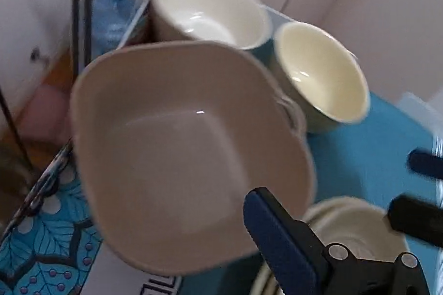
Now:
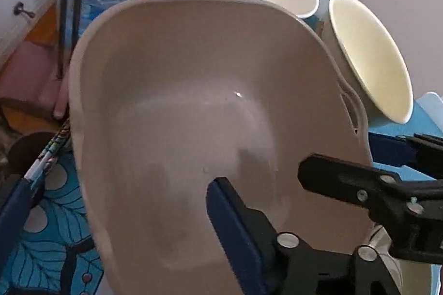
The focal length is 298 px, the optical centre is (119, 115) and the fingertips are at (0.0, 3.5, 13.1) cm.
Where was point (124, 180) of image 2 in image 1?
[114, 180]
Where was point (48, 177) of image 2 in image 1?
[61, 174]
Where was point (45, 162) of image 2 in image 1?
[58, 161]
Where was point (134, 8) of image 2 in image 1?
[114, 57]
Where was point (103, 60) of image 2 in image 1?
[94, 94]
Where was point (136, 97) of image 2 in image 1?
[123, 118]
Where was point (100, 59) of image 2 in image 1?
[92, 94]
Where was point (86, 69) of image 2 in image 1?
[81, 101]
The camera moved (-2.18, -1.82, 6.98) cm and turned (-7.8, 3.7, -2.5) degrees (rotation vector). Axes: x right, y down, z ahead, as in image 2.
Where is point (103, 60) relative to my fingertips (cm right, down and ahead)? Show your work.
Same point in image 1: (94, 94)
Lens distortion: small
Corrected for the turn = (94, 94) rotated by (7.8, -3.7, 2.5) degrees = (76, 51)
Shift in x = 76 - 103 = -27 px
Pixels from centre = 76 - 119 = -43 px
Depth = (focal length * move right - pixels from centre * move ahead) / shift = (298 * (-2.18) - (-43) * 6.98) / (-27) = (-649.64 - (-300.14)) / (-27) = -349.5 / (-27) = 12.9 cm
Right of the camera = (x - centre x) * depth / focal length = (103 - 119) * 12.9 / 298 = -0.7 cm
Down from the camera = (y - centre y) * depth / focal length = (60 - 115) * 12.9 / 298 = -2.4 cm
Offset = (right, down, depth) - fingertips = (-0.7, -2.4, 12.9) - (0.0, 3.5, 13.1) = (-0.7, -5.9, -0.2) cm
Between the fingers? no
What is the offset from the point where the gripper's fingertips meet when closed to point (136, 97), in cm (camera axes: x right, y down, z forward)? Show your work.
Same point in image 1: (123, 118)
Lens distortion: small
Corrected for the turn = (123, 118) rotated by (7.8, -3.7, 2.5) degrees = (104, 77)
Shift in x = 104 - 136 = -32 px
Pixels from centre = 104 - 119 = -15 px
Depth = (focal length * move right - pixels from centre * move ahead) / shift = (298 * (-2.18) - (-15) * 6.98) / (-32) = (-649.64 - (-104.7)) / (-32) = -544.94 / (-32) = 17.0 cm
Right of the camera = (x - centre x) * depth / focal length = (136 - 119) * 17.0 / 298 = 1.0 cm
Down from the camera = (y - centre y) * depth / focal length = (97 - 115) * 17.0 / 298 = -1.0 cm
Offset = (right, down, depth) - fingertips = (1.0, -1.0, 17.0) - (0.0, 3.5, 13.1) = (1.0, -4.5, 3.9) cm
Between the fingers? no
